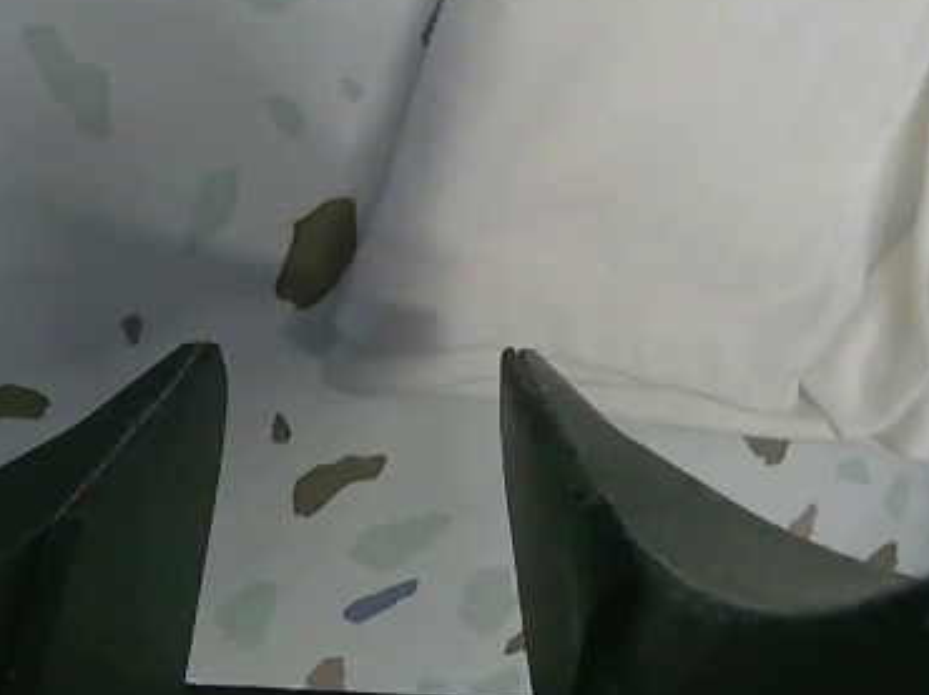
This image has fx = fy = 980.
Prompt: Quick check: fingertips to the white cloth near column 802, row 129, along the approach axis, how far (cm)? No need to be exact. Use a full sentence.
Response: The along-axis distance from the fingertips to the white cloth near column 802, row 129 works out to 6 centimetres.

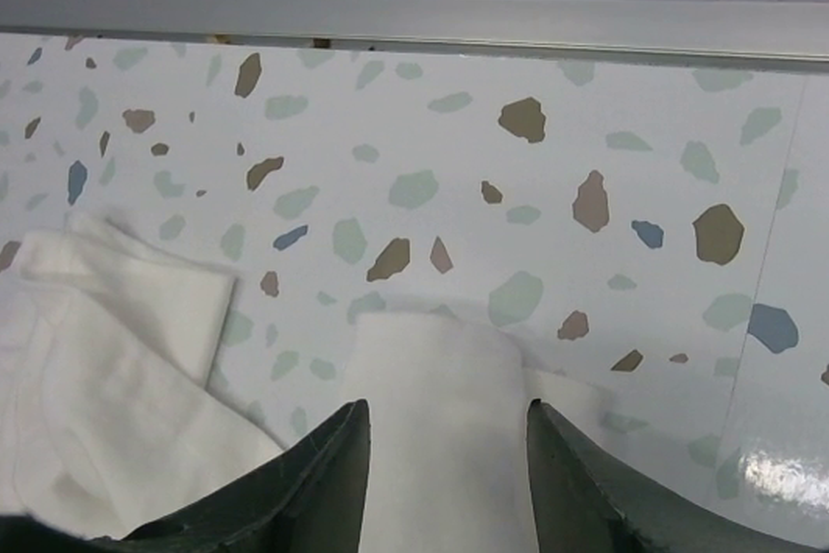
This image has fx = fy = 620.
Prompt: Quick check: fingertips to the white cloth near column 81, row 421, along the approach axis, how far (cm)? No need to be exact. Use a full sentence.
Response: The along-axis distance from the fingertips to the white cloth near column 81, row 421 works out to 3 centimetres.

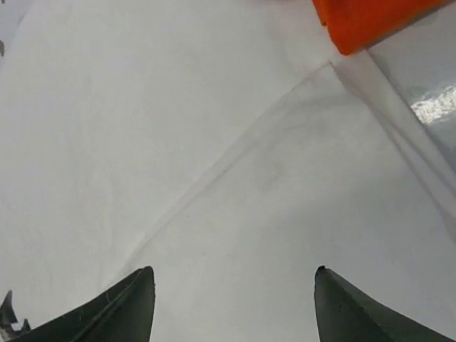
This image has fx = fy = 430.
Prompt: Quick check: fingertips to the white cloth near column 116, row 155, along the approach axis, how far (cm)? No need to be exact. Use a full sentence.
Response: The along-axis distance from the fingertips to the white cloth near column 116, row 155 works out to 14 centimetres.

